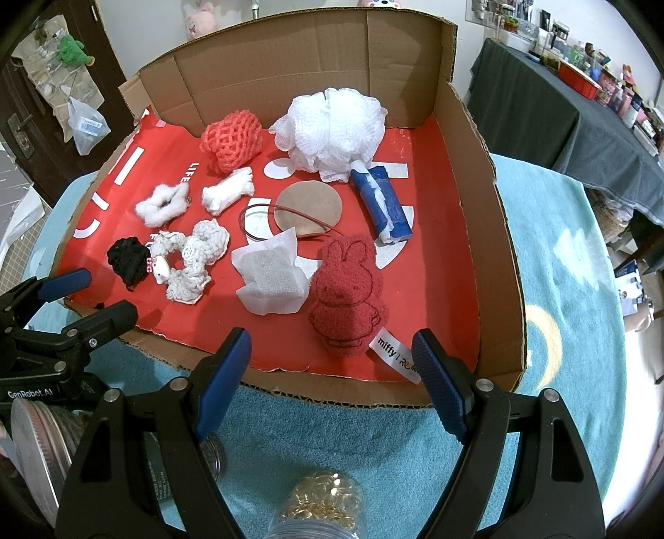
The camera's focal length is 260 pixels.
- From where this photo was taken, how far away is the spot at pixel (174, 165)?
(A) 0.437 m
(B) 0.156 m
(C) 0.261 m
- C
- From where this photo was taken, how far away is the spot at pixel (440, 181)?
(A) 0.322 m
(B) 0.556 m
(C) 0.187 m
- C
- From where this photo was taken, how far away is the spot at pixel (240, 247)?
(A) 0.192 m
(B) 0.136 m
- A
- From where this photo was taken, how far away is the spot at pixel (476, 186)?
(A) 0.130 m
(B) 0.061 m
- A
